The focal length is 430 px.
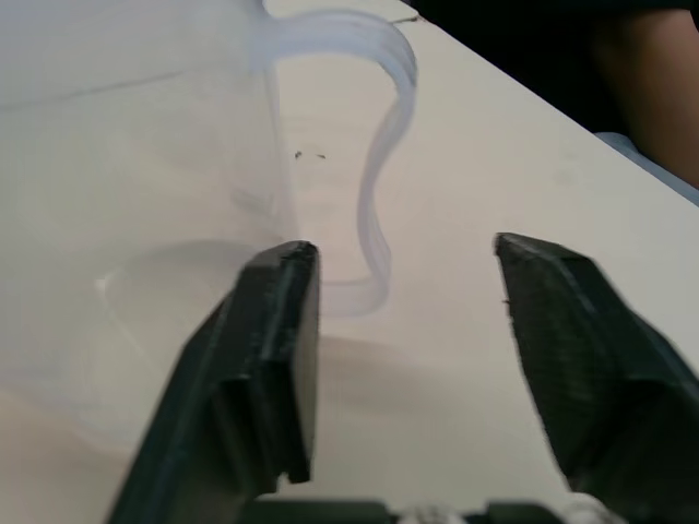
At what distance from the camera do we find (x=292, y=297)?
0.069 m

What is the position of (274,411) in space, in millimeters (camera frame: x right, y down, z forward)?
(-11, 22, 62)

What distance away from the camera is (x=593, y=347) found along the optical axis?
6.2 cm

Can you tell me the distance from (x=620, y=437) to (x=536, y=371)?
0.060ft

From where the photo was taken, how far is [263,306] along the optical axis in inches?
2.63

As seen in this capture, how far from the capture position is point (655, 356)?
0.060 m

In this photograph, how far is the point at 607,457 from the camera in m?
0.064

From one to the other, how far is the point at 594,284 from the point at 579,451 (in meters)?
0.027

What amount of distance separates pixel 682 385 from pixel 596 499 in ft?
0.081

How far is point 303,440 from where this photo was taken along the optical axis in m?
0.068

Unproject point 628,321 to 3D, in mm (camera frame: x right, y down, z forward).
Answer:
(41, 9, 63)

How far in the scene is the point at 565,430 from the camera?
0.069 m

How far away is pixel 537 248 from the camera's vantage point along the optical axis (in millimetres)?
83

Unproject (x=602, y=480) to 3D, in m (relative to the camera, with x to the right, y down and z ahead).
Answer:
(0.039, 0.035, 0.066)

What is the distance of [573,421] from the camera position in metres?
0.067
